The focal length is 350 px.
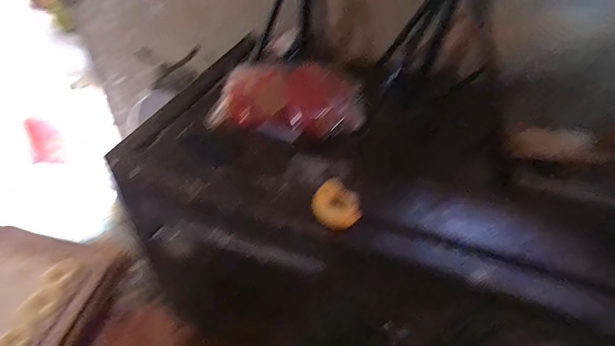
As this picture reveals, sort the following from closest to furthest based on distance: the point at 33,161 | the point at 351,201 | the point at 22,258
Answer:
the point at 351,201, the point at 22,258, the point at 33,161

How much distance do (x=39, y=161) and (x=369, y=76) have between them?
1991mm

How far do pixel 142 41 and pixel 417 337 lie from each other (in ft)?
4.55

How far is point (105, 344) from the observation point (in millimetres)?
825

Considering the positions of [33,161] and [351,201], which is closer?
[351,201]

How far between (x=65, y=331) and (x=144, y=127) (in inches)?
20.98

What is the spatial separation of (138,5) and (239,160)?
773 millimetres

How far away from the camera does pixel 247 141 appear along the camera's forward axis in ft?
1.96

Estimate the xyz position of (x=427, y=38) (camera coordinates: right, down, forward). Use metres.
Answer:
(0.196, -0.221, 0.570)

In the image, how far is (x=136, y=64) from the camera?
4.114 feet

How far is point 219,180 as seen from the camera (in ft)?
1.99

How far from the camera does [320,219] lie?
500 mm

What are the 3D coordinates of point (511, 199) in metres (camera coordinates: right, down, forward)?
(0.319, 0.042, 0.542)

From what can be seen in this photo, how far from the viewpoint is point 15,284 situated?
2.675 ft

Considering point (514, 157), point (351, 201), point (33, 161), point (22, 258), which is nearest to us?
point (351, 201)

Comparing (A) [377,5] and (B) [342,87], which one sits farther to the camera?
(A) [377,5]

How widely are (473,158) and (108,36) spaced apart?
114.5cm

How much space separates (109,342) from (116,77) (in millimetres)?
935

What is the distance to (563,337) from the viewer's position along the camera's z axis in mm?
1099

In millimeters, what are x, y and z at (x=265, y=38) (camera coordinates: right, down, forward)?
(-82, -264, 683)

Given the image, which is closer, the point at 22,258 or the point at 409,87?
the point at 409,87

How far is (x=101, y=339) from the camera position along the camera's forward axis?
82.8 cm

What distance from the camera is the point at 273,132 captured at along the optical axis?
1.946 feet
